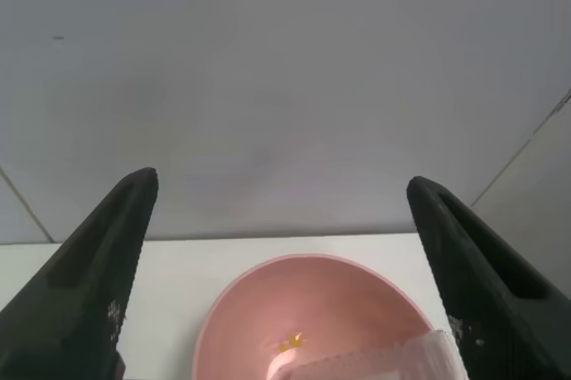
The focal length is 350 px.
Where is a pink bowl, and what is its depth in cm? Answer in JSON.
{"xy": [309, 308], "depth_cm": 26.6}
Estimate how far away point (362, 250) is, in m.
0.34
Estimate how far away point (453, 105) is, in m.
0.24
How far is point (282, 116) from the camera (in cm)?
23.5
